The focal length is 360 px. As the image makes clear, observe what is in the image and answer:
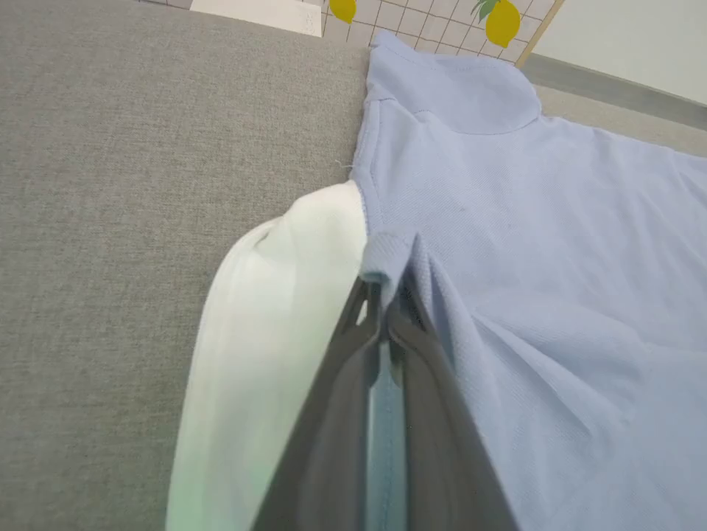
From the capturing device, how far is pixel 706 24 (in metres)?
0.84

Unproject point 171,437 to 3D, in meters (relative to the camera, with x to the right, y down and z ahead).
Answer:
(-0.061, 0.058, 0.124)

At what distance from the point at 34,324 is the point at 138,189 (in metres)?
0.07

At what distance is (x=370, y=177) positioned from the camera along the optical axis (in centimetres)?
18.3

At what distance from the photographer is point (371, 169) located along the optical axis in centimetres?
18.7

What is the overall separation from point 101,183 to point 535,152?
0.826ft

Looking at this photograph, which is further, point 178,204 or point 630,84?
point 630,84

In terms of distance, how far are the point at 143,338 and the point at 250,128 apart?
118 millimetres

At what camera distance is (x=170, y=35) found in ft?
0.73

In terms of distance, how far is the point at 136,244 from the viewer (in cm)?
15.1

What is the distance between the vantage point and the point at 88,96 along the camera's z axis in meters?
0.18

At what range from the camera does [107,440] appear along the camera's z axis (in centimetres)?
12.0

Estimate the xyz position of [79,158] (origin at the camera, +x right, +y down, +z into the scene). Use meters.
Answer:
(-0.124, -0.048, 0.164)

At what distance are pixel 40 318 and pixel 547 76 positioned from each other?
1.16m

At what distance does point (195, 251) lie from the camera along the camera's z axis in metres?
0.15

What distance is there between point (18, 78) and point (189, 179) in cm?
11.1

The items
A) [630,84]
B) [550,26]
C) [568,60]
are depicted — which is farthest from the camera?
[630,84]

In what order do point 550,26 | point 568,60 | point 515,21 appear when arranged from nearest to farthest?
point 515,21 → point 550,26 → point 568,60

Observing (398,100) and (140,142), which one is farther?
(398,100)

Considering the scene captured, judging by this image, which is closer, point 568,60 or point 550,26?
point 550,26

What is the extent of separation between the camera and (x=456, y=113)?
236 millimetres

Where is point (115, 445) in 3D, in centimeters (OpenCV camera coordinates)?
(-7.7, 5.9, 12.0)

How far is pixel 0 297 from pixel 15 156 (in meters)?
0.07
